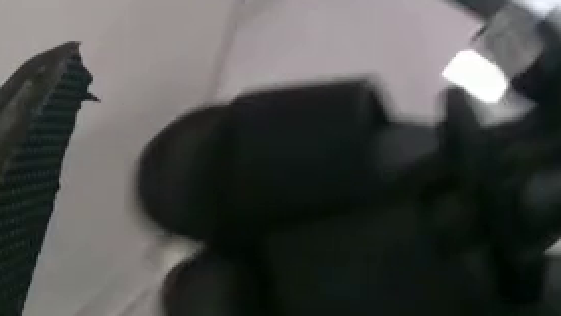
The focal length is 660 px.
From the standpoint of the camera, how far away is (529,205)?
1.046ft

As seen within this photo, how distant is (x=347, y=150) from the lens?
343 mm

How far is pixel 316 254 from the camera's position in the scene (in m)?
0.338

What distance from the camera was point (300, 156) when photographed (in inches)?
13.44

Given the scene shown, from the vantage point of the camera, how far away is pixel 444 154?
1.128 ft

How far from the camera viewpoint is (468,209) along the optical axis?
33.7 centimetres

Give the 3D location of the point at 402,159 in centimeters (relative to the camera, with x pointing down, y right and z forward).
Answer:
(0.0, 6.3, 34.7)

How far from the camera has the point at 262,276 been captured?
1.120 feet

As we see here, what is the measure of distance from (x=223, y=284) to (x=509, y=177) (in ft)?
0.497

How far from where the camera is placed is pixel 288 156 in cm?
34.1

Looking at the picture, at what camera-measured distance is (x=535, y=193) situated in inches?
12.51

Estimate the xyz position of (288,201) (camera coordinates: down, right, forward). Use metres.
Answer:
(0.021, 0.004, 0.339)

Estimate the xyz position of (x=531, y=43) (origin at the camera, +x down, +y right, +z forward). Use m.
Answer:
(-0.051, 0.112, 0.289)
